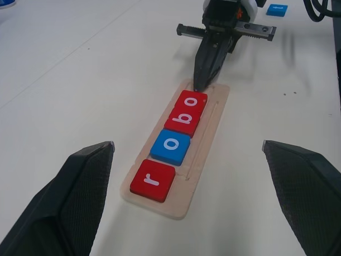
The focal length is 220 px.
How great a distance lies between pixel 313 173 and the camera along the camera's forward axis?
0.070m

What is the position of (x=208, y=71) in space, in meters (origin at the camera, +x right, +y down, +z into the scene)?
(0.044, -0.065, 0.255)

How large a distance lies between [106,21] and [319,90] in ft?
1.258

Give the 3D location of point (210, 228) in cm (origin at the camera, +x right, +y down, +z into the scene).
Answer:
(3.0, 7.5, 16.4)

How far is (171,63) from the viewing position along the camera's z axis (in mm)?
312

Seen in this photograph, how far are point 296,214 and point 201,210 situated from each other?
102mm

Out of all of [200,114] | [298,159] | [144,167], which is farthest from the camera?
[200,114]

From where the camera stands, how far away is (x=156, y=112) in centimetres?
25.0

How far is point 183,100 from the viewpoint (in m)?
0.246

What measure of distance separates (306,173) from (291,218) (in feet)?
0.066

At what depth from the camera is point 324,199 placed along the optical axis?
65 millimetres

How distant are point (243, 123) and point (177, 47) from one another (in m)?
0.176

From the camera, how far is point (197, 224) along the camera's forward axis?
16.6cm

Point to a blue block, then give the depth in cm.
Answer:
(277, 9), 38.7 cm

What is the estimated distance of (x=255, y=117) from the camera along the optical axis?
233 millimetres

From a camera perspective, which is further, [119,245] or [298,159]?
[119,245]

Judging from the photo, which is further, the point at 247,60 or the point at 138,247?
the point at 247,60

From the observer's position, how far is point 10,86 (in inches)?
12.16

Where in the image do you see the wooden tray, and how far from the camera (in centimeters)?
[207, 140], 21.4 centimeters
